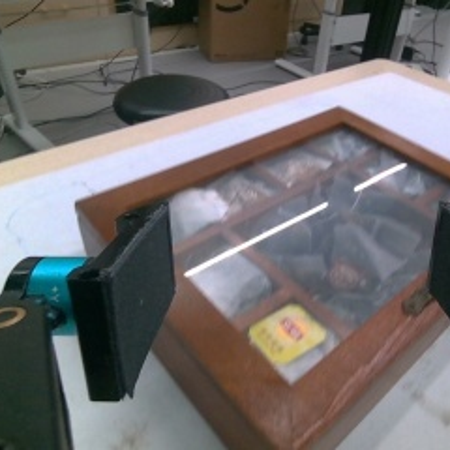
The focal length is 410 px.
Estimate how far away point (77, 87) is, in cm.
212.6
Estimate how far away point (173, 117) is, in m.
0.53
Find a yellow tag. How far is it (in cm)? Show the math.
Location: (287, 332)
Opposite edges: (274, 313), (301, 354)
Size in the image = sqrt((301 - 274)^2 + (354 - 313)^2) = 49 px
Actual size ≈ 2.5 cm
Distance = focal length * actual size / size in the image = 410 * 2.5 / 49 = 20.9 cm
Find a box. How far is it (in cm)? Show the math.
Location: (242, 25)
Opposite edges: (199, 30), (287, 30)
Size in the image = 287 - 199 = 88 px
Actual size ≈ 56.1 cm
Distance = focal length * actual size / size in the image = 410 * 56.1 / 88 = 261.4 cm
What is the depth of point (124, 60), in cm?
246.5
